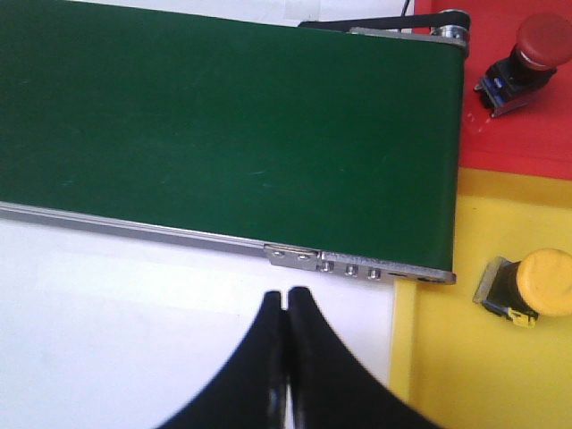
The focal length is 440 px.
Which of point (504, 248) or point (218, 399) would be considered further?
point (504, 248)

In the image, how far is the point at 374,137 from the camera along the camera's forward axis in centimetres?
27.8

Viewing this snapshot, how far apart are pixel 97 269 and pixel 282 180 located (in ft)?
0.54

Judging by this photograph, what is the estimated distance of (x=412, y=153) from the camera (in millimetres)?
274

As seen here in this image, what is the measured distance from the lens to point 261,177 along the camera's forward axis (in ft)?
0.90

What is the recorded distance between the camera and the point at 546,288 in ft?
0.81

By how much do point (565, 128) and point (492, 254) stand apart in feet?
0.39

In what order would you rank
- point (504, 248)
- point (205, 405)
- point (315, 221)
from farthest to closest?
1. point (504, 248)
2. point (315, 221)
3. point (205, 405)

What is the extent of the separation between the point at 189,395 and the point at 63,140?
18.9 centimetres

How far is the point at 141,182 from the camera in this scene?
0.27 meters

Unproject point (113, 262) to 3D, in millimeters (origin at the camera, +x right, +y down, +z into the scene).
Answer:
(-127, 44, 333)

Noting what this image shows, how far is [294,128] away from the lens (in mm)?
281

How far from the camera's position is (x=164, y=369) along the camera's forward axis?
1.020ft

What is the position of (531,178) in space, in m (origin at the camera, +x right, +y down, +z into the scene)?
(0.172, -0.018, 0.308)

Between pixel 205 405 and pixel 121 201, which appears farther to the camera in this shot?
pixel 121 201

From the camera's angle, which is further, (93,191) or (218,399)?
(93,191)

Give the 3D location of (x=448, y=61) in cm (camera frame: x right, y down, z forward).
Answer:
(10.8, -9.3, 29.0)

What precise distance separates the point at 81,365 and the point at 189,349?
0.08 m

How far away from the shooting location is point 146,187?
0.27 metres

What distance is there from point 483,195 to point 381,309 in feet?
0.38

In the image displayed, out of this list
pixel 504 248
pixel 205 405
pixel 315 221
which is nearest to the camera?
pixel 205 405

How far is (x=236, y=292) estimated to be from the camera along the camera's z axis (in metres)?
0.32

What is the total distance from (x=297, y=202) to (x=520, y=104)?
202mm
